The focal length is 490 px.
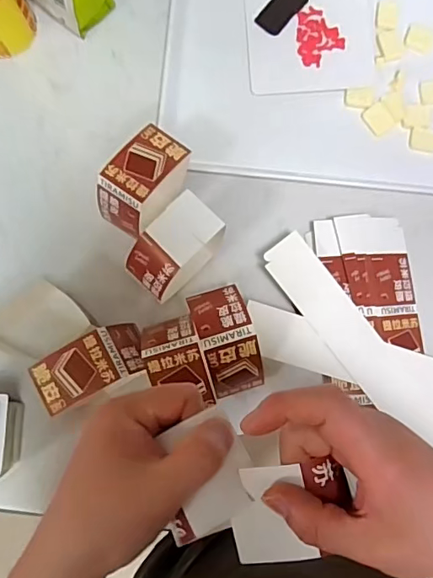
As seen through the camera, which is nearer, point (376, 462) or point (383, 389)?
point (376, 462)

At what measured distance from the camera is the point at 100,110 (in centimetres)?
67.4

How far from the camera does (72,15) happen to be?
0.66 metres

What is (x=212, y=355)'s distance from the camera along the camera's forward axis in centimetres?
52.2

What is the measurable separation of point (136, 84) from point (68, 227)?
8.27 inches

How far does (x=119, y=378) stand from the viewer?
1.731ft

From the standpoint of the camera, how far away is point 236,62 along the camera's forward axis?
0.68 meters

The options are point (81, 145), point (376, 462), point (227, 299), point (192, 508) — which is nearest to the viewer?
point (376, 462)

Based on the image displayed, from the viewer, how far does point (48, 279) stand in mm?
627

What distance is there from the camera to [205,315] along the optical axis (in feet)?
1.76

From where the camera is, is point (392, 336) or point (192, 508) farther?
point (392, 336)

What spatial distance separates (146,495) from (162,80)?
0.57 metres

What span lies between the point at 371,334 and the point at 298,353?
9.4cm

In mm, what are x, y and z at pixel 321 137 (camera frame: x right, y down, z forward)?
(139, -197, 653)

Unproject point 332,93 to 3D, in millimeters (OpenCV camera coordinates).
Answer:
(156, -257, 664)

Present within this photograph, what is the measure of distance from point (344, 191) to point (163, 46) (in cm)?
30.8

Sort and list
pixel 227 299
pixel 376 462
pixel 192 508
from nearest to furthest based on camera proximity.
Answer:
1. pixel 376 462
2. pixel 192 508
3. pixel 227 299

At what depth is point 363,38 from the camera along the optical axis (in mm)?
672

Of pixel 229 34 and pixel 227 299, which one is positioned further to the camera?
pixel 229 34

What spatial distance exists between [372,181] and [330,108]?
113mm

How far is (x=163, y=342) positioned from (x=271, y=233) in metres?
0.21

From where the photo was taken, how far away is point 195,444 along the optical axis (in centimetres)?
25.2

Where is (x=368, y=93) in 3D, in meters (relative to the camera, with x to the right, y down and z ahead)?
(0.204, -0.257, 0.661)
